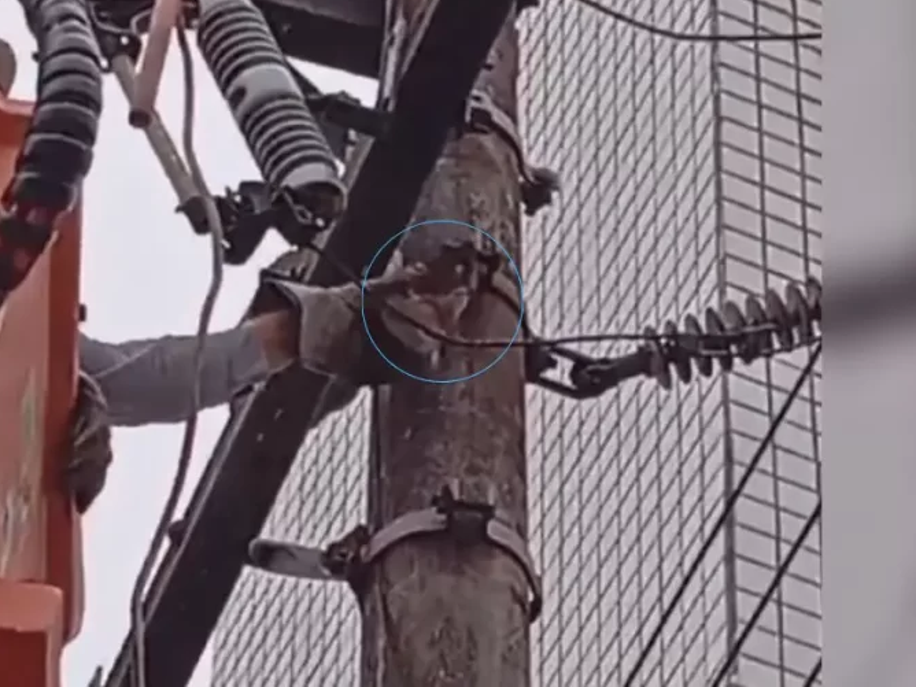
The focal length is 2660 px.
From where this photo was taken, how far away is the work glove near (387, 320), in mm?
4242
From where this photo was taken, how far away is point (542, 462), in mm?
4306
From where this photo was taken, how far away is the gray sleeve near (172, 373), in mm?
4230
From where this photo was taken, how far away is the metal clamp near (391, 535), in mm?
4275
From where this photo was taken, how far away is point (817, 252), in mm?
4332
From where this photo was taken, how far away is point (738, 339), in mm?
4379
